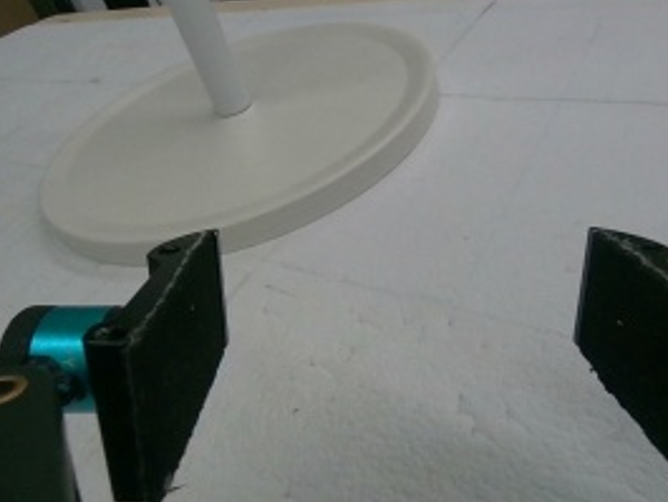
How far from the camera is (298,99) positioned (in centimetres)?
26.8

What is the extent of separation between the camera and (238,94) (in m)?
0.27

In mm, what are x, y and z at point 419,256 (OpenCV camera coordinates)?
(28, 2, 178)

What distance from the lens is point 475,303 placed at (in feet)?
0.51

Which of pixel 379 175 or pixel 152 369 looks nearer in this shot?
pixel 152 369

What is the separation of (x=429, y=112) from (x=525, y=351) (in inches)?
5.14

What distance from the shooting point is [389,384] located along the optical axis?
14.4 cm

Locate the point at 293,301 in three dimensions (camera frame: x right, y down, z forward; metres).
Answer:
(-0.013, 0.016, 0.178)

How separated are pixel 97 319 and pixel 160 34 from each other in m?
0.46

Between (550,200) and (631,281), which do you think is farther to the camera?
(550,200)

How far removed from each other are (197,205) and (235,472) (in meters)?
0.11

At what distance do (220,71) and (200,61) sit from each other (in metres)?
0.01

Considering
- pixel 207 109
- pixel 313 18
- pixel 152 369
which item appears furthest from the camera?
pixel 313 18

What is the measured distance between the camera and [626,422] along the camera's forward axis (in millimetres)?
120

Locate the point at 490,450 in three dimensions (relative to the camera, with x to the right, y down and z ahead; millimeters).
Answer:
(35, 45, 124)

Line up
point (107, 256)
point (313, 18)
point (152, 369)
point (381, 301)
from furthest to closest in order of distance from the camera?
point (313, 18)
point (107, 256)
point (381, 301)
point (152, 369)

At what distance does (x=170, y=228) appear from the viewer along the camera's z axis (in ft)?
0.69

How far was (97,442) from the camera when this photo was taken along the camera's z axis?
0.498ft

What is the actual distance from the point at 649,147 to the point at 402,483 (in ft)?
0.48

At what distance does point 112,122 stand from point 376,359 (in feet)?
0.77

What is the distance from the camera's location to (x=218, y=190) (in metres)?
0.22

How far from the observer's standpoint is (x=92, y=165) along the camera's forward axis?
10.80 inches

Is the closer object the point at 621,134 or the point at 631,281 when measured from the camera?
the point at 631,281
